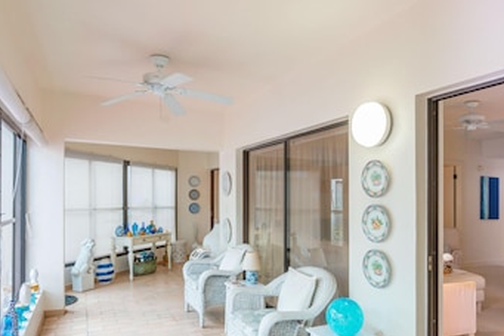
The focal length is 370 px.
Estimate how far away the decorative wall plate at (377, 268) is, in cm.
262.9
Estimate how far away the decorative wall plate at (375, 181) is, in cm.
264.1
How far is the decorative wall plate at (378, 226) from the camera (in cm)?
262.1
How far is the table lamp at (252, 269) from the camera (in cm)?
391.0
